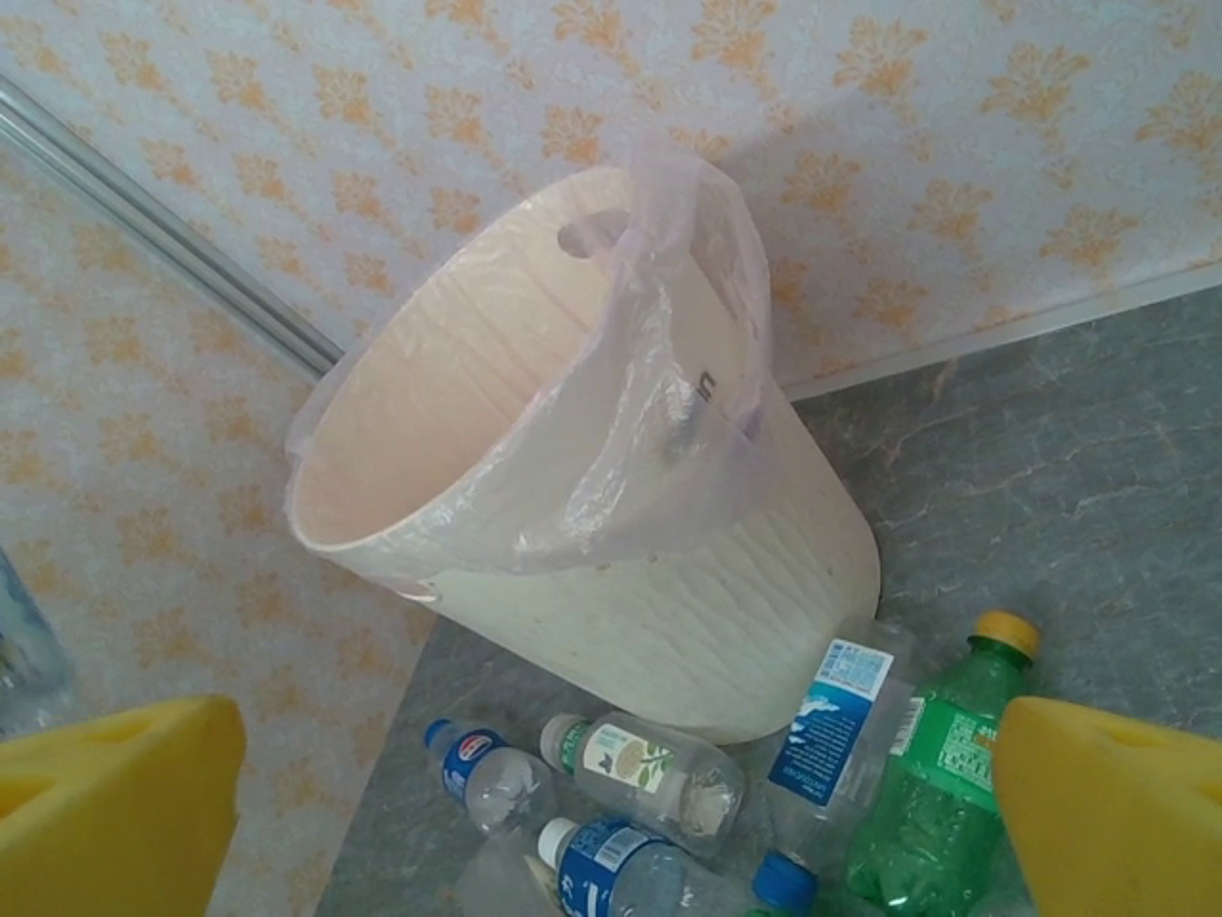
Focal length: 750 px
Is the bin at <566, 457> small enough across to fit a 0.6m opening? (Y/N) Y
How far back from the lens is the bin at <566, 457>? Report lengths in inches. 12in
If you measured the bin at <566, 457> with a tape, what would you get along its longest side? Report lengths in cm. 36cm
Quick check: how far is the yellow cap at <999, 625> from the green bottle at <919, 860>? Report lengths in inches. 5in
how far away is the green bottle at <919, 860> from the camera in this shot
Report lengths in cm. 34cm
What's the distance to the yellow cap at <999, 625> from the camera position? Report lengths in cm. 39cm
